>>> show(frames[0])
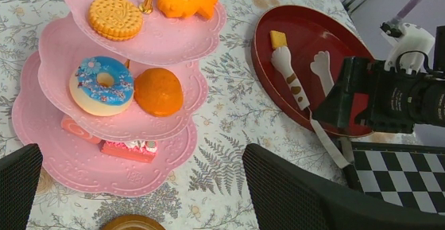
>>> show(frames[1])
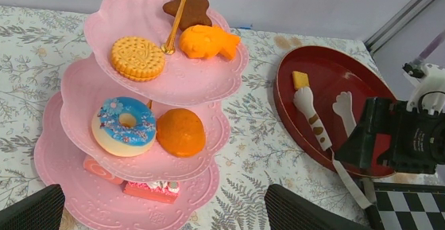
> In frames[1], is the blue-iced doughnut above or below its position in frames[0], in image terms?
below
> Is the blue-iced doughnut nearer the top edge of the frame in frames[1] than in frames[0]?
no
